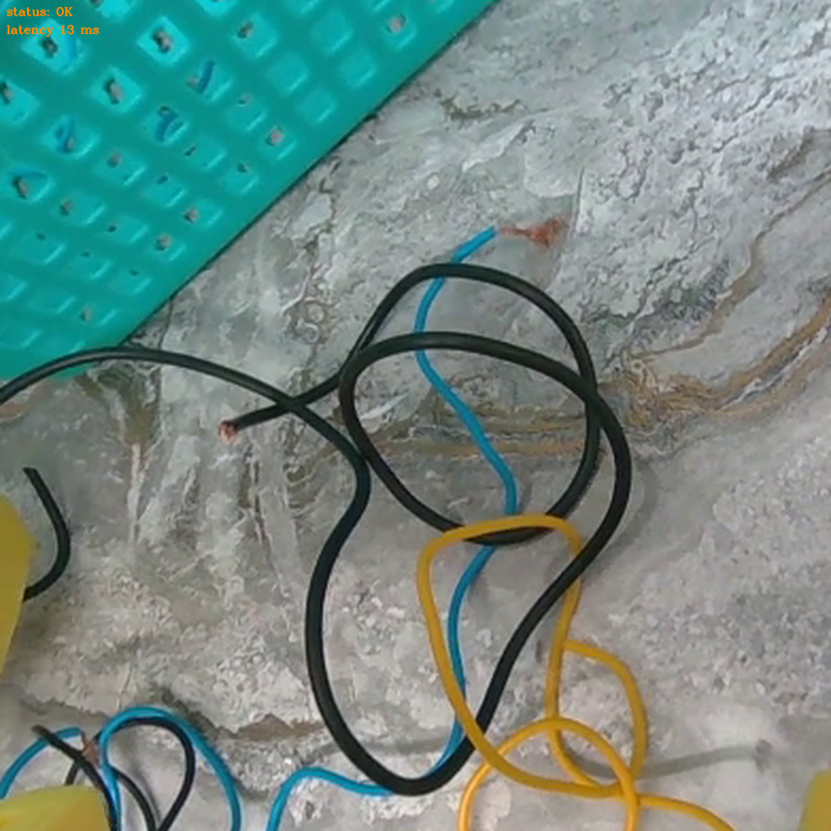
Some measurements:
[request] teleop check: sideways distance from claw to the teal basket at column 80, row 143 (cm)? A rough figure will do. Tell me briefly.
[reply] Around 6 cm to the left.
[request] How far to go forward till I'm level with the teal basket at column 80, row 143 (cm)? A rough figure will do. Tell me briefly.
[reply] Approximately 7 cm.
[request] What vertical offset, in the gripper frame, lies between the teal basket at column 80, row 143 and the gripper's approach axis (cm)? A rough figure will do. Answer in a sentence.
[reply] That's 7 cm up, gripper frame.
